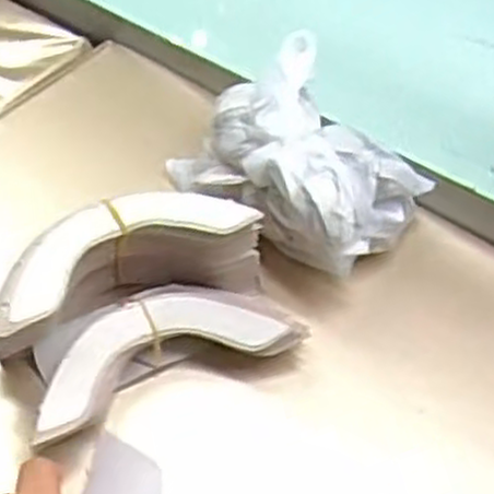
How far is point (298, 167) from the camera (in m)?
0.546
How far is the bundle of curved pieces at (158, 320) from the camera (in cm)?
50.4
